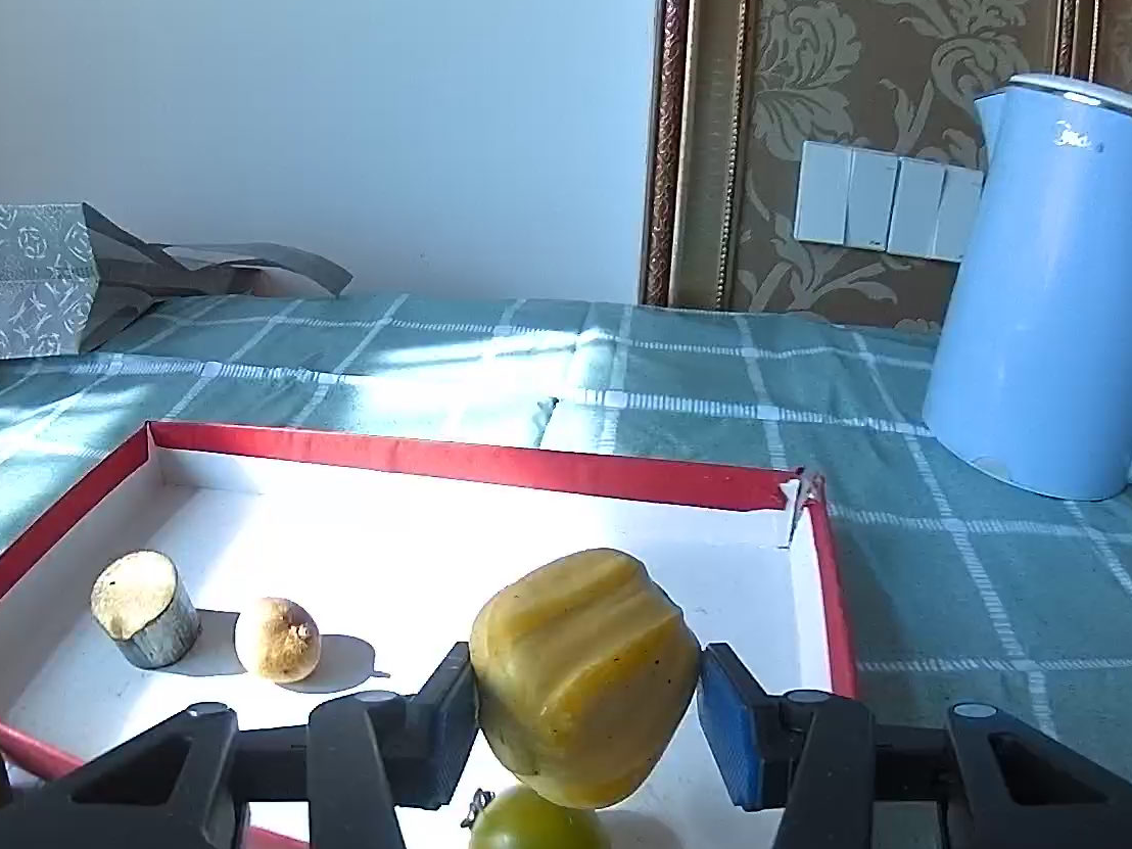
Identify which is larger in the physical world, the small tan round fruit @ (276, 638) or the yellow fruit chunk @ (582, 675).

yellow fruit chunk

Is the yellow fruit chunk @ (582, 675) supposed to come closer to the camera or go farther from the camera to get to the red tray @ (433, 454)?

farther

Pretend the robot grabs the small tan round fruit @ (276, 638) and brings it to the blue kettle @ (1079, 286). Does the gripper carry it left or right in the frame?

right

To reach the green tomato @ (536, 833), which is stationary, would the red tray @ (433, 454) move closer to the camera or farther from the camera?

closer

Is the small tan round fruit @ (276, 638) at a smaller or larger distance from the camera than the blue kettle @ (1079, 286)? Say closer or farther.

closer

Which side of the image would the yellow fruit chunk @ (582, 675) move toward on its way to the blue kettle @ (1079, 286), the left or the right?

right

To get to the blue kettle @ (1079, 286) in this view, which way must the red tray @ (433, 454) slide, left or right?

right

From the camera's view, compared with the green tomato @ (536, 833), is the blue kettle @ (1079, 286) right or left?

right

